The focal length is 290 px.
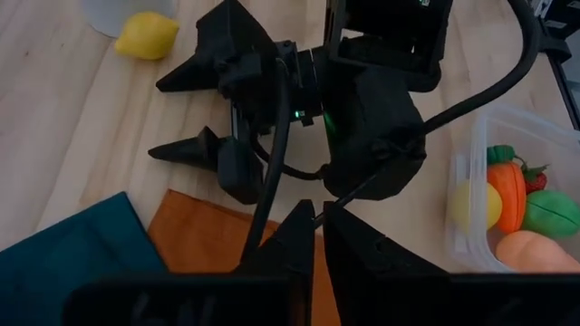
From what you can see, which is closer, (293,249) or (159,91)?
(293,249)

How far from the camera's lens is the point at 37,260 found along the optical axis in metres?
0.22

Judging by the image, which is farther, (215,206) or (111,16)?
(111,16)

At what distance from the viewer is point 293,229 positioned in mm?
79

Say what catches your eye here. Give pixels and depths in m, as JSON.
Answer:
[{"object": "carrot", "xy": [509, 185], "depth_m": 0.288}, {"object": "yellow fruit", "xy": [476, 204], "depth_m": 0.255}]

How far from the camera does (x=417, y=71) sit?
0.598 feet

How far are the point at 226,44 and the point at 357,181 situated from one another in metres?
0.12

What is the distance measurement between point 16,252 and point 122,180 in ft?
0.29

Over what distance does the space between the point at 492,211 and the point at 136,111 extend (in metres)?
0.35

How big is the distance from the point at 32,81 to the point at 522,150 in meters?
0.51

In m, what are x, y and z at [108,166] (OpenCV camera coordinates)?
(-0.165, 0.000, 0.261)

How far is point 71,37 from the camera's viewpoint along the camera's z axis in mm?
303

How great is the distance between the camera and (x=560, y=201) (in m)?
0.28

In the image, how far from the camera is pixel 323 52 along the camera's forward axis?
0.663ft

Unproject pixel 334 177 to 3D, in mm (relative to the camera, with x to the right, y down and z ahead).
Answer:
(28, 8, 189)

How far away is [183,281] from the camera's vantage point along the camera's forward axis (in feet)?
0.11

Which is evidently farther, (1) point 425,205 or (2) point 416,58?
(1) point 425,205

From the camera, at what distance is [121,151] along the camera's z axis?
0.27 m
